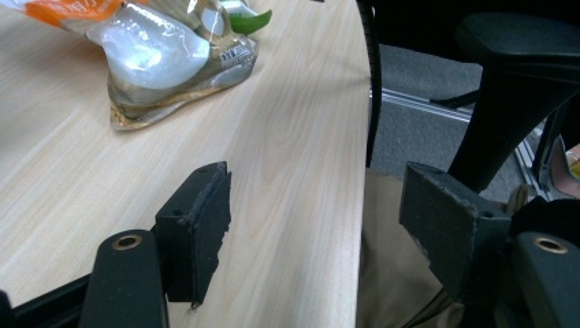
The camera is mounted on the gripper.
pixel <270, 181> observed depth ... 21 cm
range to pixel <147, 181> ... 20 cm
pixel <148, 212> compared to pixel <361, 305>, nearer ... Pixel <148, 212>
